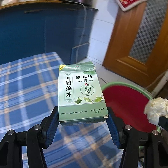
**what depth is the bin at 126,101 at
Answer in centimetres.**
38.3

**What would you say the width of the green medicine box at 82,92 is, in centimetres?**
5.5

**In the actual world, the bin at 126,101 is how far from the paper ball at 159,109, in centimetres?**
26.5

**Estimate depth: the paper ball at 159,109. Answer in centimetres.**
12.6

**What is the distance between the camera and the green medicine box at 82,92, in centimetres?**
11.8

